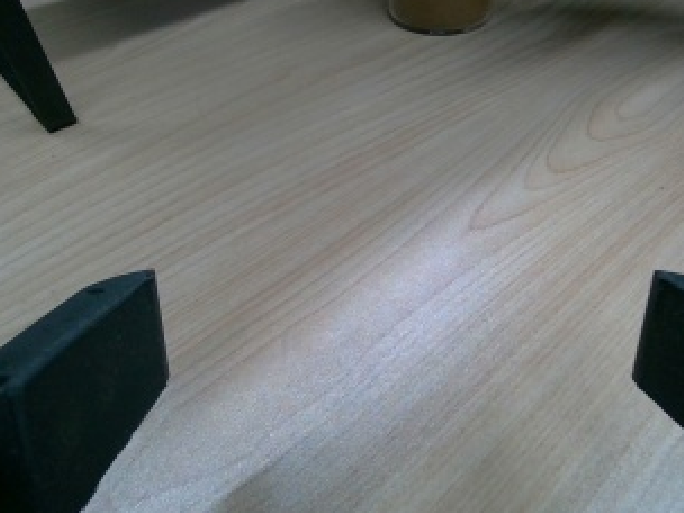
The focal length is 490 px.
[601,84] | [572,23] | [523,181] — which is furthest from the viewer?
[572,23]

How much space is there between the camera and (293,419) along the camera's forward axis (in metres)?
0.115

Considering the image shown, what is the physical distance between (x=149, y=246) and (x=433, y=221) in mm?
89

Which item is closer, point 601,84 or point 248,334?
point 248,334

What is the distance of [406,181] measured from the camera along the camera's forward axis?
0.168 meters

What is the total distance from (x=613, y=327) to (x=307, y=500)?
0.294 feet

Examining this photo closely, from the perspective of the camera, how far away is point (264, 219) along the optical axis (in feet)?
0.520

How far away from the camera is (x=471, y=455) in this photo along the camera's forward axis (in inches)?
4.26

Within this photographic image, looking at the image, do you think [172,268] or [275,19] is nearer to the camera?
[172,268]

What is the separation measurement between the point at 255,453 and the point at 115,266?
0.074 meters

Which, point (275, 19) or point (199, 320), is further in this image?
point (275, 19)

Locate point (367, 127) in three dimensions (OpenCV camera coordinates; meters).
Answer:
(0.010, -0.050, 0.190)

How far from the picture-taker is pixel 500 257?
145 millimetres

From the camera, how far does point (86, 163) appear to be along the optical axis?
18.0cm

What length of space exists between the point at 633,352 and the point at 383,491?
7.3cm

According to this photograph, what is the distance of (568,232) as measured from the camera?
0.151m

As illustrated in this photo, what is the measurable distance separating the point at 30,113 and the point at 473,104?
182mm

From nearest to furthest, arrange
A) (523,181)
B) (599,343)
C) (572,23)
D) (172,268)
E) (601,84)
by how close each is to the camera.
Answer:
1. (599,343)
2. (172,268)
3. (523,181)
4. (601,84)
5. (572,23)

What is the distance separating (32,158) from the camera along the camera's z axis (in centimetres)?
18.3

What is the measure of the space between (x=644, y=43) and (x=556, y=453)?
0.688 feet

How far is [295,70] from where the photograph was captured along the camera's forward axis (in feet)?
0.717

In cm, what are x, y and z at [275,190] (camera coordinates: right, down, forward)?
(-2.3, -2.3, 16.7)

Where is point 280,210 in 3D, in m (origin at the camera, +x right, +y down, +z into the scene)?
(-0.020, -0.015, 0.161)
